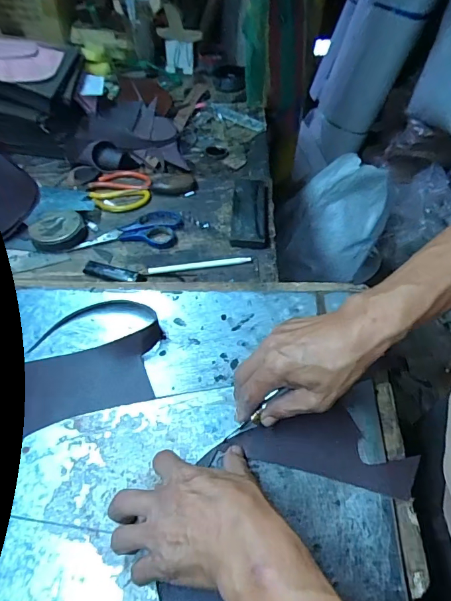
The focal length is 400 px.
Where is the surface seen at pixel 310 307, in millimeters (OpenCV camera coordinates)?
(101, 8, 481)

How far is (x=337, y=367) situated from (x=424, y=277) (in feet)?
0.342

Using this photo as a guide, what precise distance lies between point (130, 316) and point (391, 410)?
0.308 meters

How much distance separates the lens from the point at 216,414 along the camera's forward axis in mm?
413

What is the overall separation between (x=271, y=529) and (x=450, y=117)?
1.764 m

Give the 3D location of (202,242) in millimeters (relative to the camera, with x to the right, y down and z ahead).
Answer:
(-34, -86, 597)

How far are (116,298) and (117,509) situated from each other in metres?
0.253

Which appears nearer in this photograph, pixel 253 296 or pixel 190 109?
pixel 253 296

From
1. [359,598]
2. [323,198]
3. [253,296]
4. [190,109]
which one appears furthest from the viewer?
[323,198]

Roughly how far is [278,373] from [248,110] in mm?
699

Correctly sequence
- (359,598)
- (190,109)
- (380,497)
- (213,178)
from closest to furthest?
(359,598) < (380,497) < (213,178) < (190,109)

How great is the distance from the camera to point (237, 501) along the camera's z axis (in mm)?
272

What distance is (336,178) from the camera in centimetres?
106.8

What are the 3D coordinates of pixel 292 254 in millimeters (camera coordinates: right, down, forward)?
(196, -135, 1187)

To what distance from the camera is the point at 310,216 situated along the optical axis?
1.161 meters

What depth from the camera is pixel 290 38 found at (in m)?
0.996

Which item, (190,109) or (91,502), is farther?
(190,109)

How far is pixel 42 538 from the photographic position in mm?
350

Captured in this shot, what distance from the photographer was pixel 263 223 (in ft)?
2.041

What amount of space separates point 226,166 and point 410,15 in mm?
1434

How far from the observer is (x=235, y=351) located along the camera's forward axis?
0.456m

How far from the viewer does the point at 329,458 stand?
383 millimetres

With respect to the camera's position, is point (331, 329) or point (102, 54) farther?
point (102, 54)
